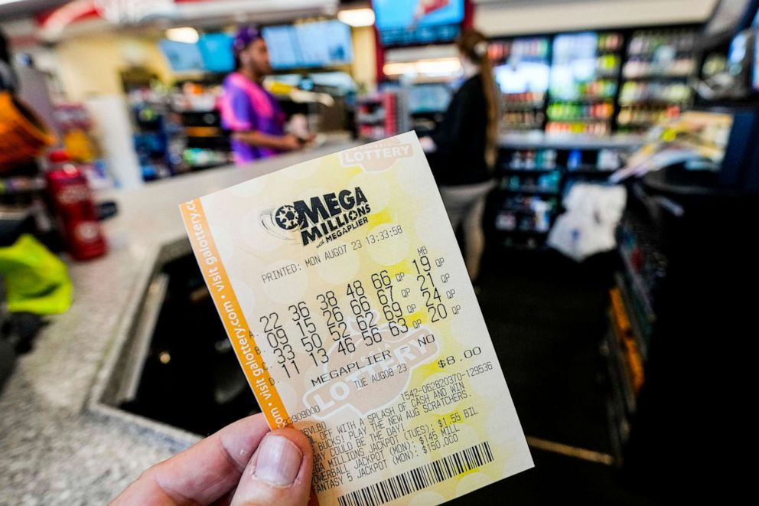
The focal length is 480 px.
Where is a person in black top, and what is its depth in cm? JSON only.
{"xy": [467, 147], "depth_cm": 297.3}
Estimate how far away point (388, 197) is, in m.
0.826
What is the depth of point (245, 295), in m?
0.807
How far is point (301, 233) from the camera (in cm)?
81.4
